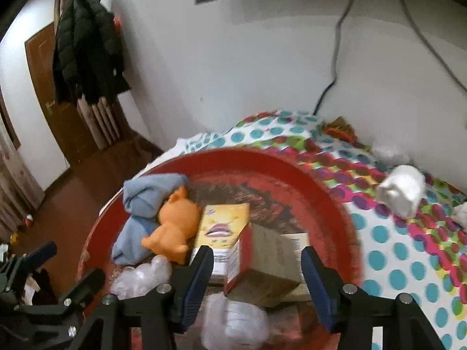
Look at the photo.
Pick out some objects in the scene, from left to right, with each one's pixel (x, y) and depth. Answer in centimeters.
- blue-gray cloth: [127, 249], 18.2 cm
- crumpled clear plastic bag: [132, 282], 15.2 cm
- blue-gray cloth: [144, 196], 20.0 cm
- orange toy: [179, 218], 20.3 cm
- yellow box: [220, 226], 20.5 cm
- crumpled white tissue: [402, 190], 19.4 cm

